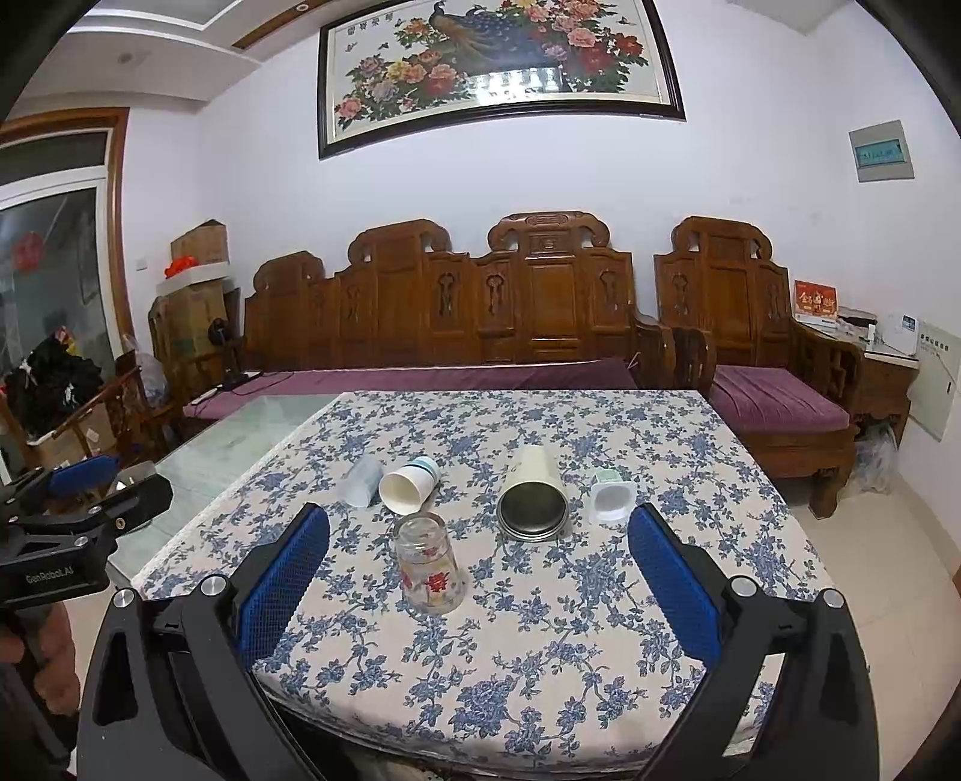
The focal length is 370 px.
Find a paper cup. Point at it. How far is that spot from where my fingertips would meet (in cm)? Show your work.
Where the fingertips would meet: pixel (481, 507), depth ≈ 12.9 cm
Paper cup: pixel (405, 489), depth ≈ 51.7 cm
Forward = object depth - fingertip depth = 51.7 - 12.9 = 38.8 cm
Right of the fingertips ≈ -10.6 cm
Down from the fingertips ≈ 8.5 cm
Distance = √(forward² + right² + down²) = √(38.8² + (-10.6)² + 8.5²) = 41.1 cm
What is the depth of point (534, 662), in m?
0.291
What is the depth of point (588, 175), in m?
1.336
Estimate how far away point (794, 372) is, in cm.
120.1
